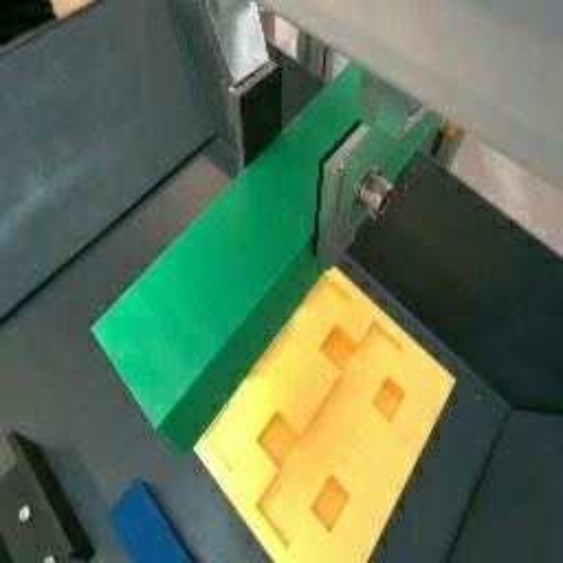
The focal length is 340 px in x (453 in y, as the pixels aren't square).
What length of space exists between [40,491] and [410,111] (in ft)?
1.31

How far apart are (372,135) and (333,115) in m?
0.05

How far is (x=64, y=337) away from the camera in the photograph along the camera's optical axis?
1.462ft

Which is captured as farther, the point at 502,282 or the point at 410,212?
the point at 410,212

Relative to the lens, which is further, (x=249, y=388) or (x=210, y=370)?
(x=249, y=388)

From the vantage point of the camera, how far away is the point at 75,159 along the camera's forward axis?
0.49m

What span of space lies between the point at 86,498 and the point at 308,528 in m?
0.24

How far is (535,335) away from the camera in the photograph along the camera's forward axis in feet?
1.17

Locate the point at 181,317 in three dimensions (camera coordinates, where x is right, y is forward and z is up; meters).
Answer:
(-0.033, 0.122, -0.010)

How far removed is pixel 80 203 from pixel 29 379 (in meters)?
0.19

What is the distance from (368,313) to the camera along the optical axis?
0.41m

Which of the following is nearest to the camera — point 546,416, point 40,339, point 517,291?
point 517,291

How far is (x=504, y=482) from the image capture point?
0.36m

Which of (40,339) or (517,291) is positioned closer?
(517,291)

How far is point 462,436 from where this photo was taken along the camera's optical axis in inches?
15.96

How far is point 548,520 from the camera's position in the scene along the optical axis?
319 millimetres

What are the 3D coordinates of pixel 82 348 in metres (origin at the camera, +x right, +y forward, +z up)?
(-0.249, 0.440, -0.065)

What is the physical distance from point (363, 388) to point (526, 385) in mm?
190

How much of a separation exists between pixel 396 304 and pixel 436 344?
2.50 inches

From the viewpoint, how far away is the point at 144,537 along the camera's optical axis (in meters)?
0.33

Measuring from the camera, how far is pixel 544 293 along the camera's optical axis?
1.087ft

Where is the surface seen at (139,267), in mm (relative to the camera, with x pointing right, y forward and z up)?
(-195, 493, 15)

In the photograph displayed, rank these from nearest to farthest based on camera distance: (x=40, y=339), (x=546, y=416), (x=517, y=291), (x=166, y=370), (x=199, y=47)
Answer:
1. (x=166, y=370)
2. (x=517, y=291)
3. (x=546, y=416)
4. (x=40, y=339)
5. (x=199, y=47)
